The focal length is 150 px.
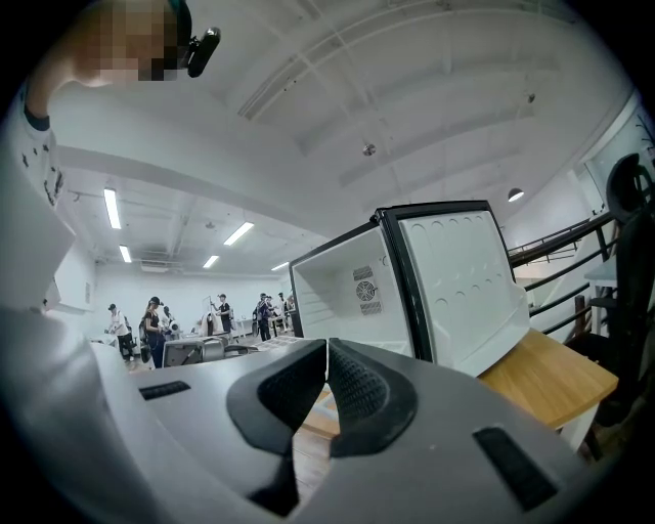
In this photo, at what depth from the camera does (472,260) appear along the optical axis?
313mm

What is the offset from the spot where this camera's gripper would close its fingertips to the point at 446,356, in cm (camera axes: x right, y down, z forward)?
(26.3, 15.1, 15.1)

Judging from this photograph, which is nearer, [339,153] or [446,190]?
[339,153]

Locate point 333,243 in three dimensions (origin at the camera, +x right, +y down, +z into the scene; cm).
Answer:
(1.3, -6.1, 47.4)

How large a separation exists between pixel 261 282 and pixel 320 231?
3.714 metres

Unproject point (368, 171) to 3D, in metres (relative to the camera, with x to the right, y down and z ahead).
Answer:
(0.872, -1.992, 3.040)

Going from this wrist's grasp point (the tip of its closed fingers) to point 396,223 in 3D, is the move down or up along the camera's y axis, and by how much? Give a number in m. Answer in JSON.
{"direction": "up", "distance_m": 0.139}

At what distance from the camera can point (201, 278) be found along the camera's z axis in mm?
4227

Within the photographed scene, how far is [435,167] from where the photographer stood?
304.3cm

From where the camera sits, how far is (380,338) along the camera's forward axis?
0.559m

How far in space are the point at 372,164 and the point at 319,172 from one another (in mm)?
1124

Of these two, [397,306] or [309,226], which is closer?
[397,306]

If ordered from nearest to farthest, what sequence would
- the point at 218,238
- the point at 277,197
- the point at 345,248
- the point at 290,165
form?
the point at 345,248 → the point at 277,197 → the point at 290,165 → the point at 218,238

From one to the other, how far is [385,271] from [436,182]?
4.714 metres

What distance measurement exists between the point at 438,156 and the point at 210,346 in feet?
14.895

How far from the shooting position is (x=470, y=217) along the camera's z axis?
1.115 feet

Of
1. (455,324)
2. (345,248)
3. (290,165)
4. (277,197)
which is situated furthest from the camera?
(290,165)

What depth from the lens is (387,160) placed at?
2818mm

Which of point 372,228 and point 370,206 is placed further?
point 370,206

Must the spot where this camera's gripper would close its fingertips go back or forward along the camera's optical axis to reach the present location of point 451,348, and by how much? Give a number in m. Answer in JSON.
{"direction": "forward", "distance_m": 0.156}

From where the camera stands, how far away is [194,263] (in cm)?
425.3

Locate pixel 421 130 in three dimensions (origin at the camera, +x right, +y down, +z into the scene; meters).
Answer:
(1.766, -2.536, 2.165)

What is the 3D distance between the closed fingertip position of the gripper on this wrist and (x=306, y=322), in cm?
49.1

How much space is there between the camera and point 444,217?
1.110 ft

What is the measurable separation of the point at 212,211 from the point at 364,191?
3553 mm

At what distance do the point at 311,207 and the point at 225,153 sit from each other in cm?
134.9

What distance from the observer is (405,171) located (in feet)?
10.354
